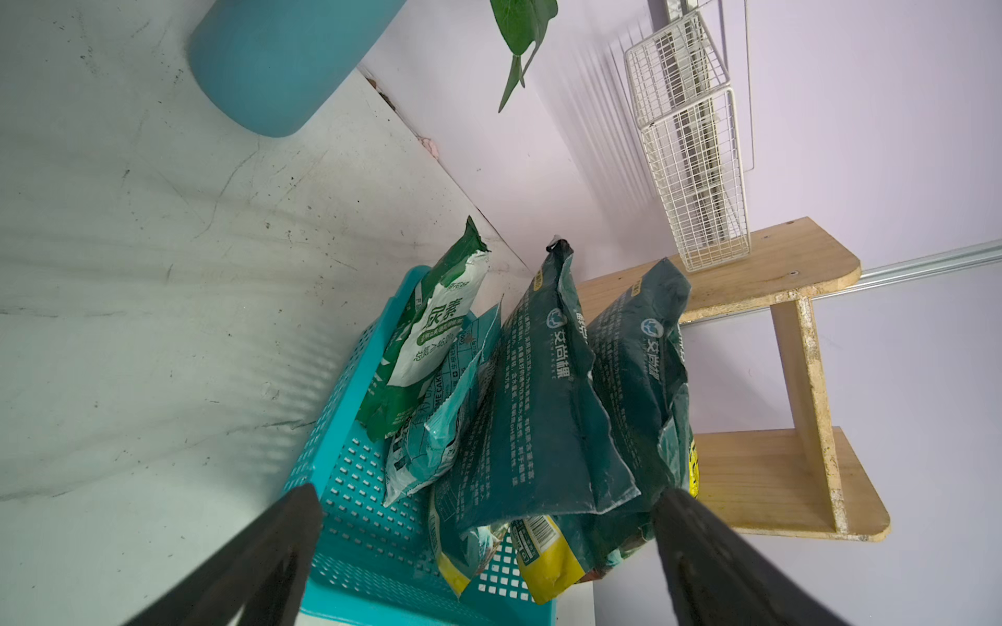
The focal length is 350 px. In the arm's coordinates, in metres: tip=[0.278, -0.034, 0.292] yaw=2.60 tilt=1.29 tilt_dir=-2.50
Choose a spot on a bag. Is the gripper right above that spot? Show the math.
Bag: pixel (436, 309)
Spot straight below the gripper: (160, 552)
Error right in the picture ≈ 0.066 m
Error up in the picture ≈ 0.147 m
Picture right, in the arm's axes = (cos(yaw), sin(yaw)) = (cos(2.60), sin(2.60)) = (-0.857, 0.516)
Picture up, in the arm's axes = (-sin(yaw), cos(yaw)) = (-0.516, -0.857)
Move = error right × picture right + error up × picture up = 0.066 × (-0.857, 0.516) + 0.147 × (-0.516, -0.857) = (-0.132, -0.092) m
Goal = tip + move = (0.278, -0.034) + (-0.132, -0.092) = (0.146, -0.126) m
Distance to move = √((-0.132)² + (-0.092)²) = 0.161 m
Lined up (within 0.02 m)? 0.161 ≥ 0.02, so no
